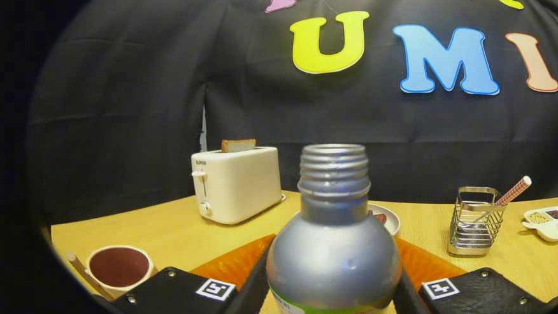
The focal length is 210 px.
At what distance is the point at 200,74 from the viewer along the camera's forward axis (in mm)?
1023

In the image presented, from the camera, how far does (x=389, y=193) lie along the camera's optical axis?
55.2cm

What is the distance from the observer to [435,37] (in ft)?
1.37

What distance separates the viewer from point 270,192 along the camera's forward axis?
1.737ft

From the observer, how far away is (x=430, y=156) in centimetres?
47.5

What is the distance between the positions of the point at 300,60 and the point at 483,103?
2.130ft

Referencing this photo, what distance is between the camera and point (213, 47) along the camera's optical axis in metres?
1.02

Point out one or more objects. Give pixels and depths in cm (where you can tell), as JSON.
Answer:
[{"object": "cup", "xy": [120, 268]}, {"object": "counter", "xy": [167, 231], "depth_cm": 40.7}, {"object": "wire basket", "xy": [473, 221]}, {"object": "toaster", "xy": [236, 183], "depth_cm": 43.8}, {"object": "silver bottle", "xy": [333, 256], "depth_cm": 7.2}, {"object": "orange mat", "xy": [232, 263], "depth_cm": 10.5}]

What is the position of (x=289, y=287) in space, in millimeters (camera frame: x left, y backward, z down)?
(-1, -74, 64)

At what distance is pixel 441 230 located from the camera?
10.16 inches

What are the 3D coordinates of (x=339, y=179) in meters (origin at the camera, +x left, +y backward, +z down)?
(-0.023, -0.079, 0.010)

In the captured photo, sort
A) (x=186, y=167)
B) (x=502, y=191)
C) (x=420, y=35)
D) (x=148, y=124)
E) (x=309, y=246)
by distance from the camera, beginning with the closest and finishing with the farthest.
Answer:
(x=309, y=246) < (x=502, y=191) < (x=420, y=35) < (x=148, y=124) < (x=186, y=167)

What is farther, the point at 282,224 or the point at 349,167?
the point at 282,224

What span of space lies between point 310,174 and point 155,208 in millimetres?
660

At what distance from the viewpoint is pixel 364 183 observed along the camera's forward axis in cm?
8.1

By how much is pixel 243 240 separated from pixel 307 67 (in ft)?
2.15

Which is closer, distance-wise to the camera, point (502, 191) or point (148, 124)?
point (502, 191)

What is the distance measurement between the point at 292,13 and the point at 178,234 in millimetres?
1005
